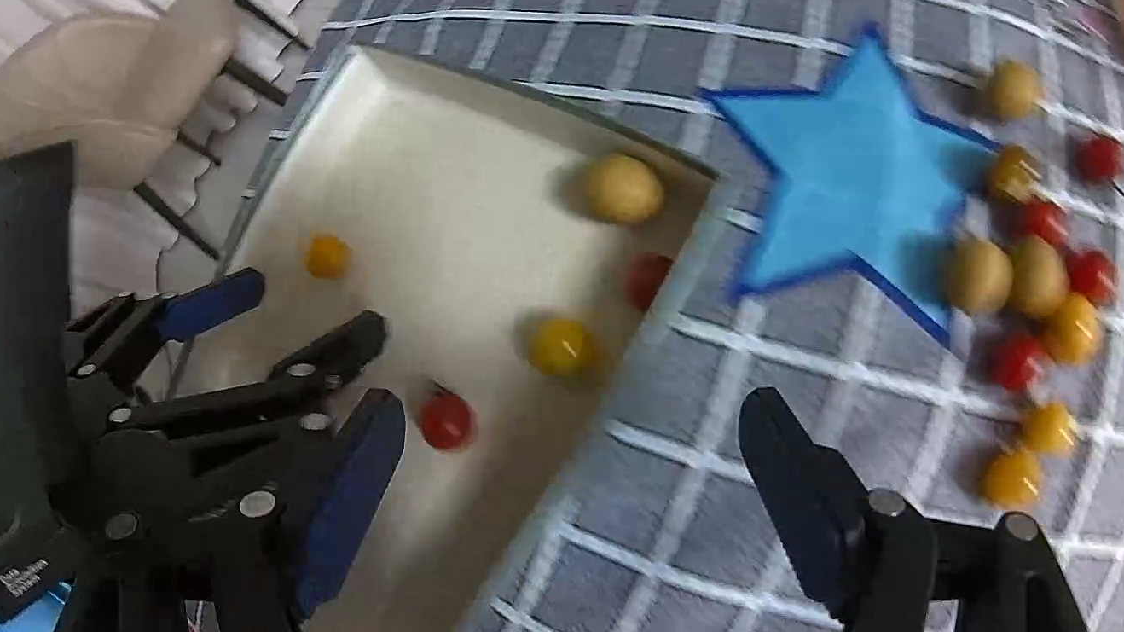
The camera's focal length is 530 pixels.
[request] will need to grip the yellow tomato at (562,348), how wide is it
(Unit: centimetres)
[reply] About 2.5 cm, judging by the image.
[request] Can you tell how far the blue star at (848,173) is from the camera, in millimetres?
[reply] The camera is 174 mm from the blue star at (848,173).
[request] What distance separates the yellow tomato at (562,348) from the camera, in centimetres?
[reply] About 17.9 cm from the camera.
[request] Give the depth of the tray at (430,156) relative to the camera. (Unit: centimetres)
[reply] Maybe 24.1 cm.
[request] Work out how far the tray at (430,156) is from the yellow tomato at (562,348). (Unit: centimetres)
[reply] Around 12.0 cm.
